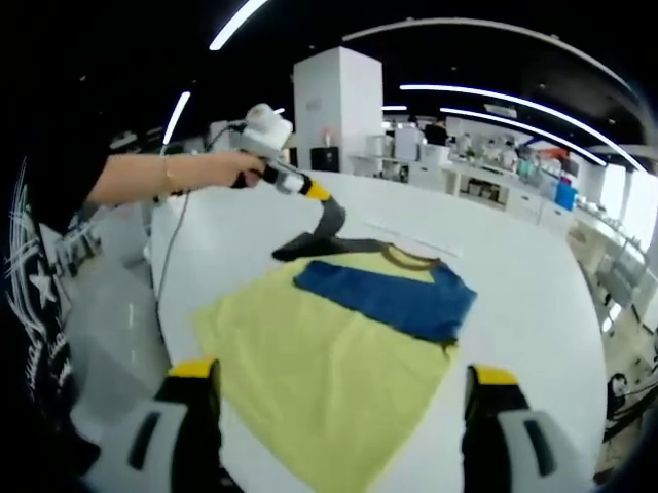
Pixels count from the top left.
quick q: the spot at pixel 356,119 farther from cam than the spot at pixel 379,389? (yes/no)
Yes.
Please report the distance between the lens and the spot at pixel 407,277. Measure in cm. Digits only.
39.5
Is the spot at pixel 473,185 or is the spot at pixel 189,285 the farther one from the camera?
spot at pixel 473,185
